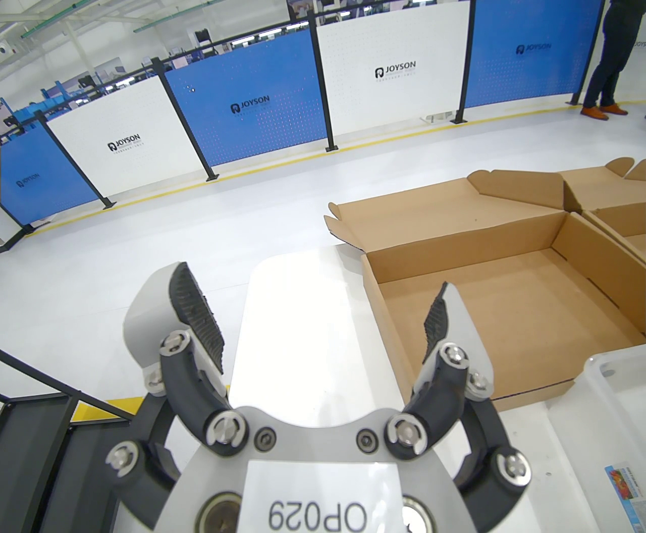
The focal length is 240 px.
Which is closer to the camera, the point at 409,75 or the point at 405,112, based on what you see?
the point at 409,75

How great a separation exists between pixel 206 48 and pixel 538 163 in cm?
275.2

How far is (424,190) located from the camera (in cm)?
53.3

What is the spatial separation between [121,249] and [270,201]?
1.236 m

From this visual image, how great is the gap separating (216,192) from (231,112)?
72.5cm

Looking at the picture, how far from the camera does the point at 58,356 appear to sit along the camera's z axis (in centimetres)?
124.3

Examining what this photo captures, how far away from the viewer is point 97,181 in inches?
87.94

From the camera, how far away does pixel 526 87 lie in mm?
2173

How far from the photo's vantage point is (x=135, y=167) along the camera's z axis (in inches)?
87.20

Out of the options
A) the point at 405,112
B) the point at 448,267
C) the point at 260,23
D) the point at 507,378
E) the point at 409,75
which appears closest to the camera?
the point at 507,378

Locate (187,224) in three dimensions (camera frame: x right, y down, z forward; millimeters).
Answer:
(-1017, -377, 1924)

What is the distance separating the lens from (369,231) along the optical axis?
15.82 inches

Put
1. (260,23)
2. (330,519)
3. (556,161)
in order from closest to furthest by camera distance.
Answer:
(330,519) < (556,161) < (260,23)

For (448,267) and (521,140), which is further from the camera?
(521,140)

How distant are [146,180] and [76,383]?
1949 mm

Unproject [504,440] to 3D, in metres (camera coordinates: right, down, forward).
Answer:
(0.056, 0.050, 0.067)

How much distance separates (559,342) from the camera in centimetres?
26.5

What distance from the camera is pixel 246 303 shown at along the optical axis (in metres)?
0.379

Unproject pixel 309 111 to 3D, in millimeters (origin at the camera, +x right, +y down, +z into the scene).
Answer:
(-47, -1517, 2252)

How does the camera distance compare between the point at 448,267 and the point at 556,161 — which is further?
the point at 556,161

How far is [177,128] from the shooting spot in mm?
2084

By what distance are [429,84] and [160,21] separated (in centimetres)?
351.5

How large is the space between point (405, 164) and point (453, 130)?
2.704 feet
